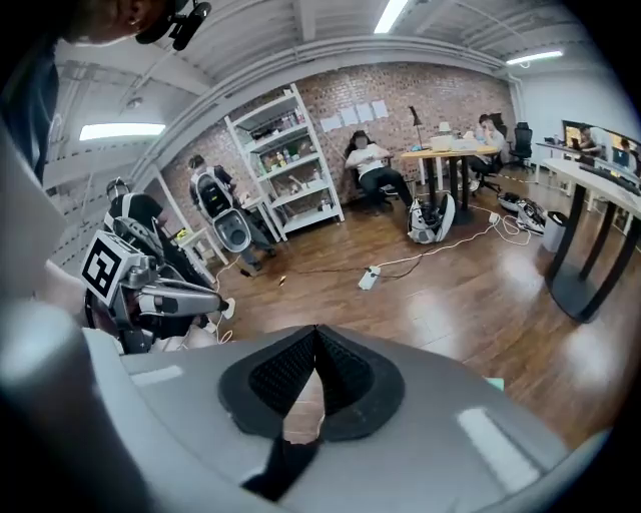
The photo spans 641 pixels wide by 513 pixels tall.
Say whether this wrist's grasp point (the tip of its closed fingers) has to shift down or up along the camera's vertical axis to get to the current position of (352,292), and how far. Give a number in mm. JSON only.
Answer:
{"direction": "down", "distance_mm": 233}

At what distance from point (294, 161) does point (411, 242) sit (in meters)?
1.572

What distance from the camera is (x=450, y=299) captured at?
2.333 ft

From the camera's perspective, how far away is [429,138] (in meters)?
1.872

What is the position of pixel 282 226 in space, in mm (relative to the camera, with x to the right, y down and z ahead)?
(-539, -398, 2297)

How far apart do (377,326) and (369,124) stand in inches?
103.98

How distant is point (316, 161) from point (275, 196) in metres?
0.860

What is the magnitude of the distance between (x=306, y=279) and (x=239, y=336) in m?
0.746

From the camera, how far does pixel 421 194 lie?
6.433 ft

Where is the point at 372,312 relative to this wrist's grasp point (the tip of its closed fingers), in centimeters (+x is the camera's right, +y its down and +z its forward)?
(34.4, 31.6, 76.6)

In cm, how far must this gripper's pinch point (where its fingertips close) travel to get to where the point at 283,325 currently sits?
104.8

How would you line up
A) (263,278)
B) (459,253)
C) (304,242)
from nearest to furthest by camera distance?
1. (459,253)
2. (263,278)
3. (304,242)

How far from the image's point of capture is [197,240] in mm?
1996

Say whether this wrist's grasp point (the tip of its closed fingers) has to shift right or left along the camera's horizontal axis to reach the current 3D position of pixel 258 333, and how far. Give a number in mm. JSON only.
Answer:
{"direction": "left", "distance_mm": 435}

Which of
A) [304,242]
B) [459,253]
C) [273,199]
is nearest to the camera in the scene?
[459,253]

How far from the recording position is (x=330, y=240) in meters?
1.782

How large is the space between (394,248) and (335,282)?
1.989ft

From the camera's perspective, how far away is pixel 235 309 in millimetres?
1333

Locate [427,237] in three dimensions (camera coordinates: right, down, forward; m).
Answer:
(0.901, -0.120, 1.085)

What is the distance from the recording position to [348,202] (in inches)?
98.45

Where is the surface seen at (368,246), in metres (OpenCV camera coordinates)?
(0.488, -0.054, 1.422)

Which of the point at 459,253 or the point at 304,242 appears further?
the point at 304,242

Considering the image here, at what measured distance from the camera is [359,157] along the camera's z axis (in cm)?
180.7

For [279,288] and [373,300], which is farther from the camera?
[279,288]

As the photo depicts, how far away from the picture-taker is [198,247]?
264.8 centimetres

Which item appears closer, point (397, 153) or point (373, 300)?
point (373, 300)

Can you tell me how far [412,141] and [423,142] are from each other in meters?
0.225
